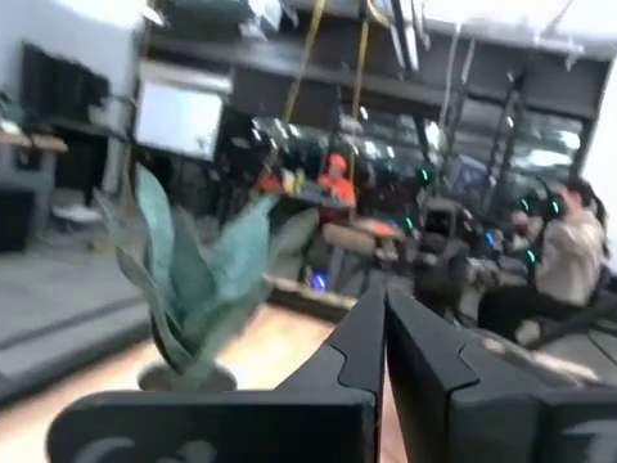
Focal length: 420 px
1. Estimate how far the spot at pixel [113, 295] lies from the spot at pixel [359, 382] in the physical scene. Reply in plain English.
Straight-line distance, the spot at pixel [359, 382] to the spot at pixel [113, 295]: 9.8 feet.
2. Depth of the spot at pixel [297, 241] from the viewer? Use a full sentence.
The scene depth at the spot at pixel [297, 241] is 1.0 feet.
3. quick q: the spot at pixel [494, 175] under 30 feet from the cam?
yes
